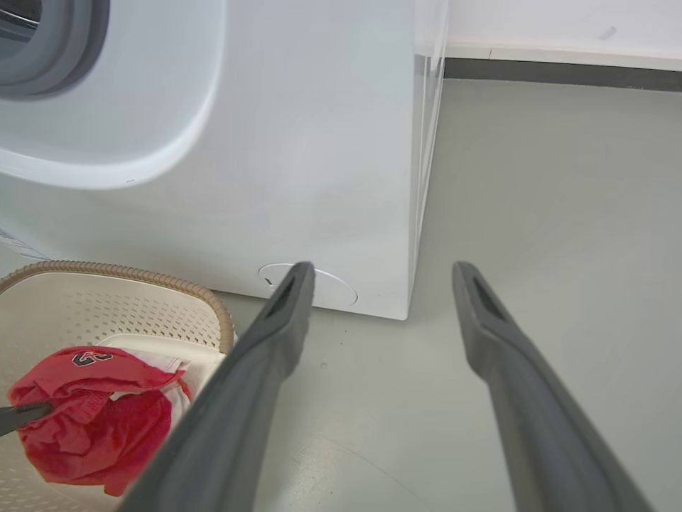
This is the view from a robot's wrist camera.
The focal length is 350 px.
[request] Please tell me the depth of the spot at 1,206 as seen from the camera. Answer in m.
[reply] The camera is 0.417 m from the spot at 1,206.
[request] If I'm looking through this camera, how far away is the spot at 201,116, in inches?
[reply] 8.7 in.
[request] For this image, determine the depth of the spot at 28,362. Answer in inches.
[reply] Estimated at 17.0 in.
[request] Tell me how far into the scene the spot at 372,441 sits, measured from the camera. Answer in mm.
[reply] The depth is 386 mm.
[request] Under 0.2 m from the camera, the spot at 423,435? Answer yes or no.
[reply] No
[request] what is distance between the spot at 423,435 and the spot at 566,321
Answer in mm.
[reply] About 229 mm.
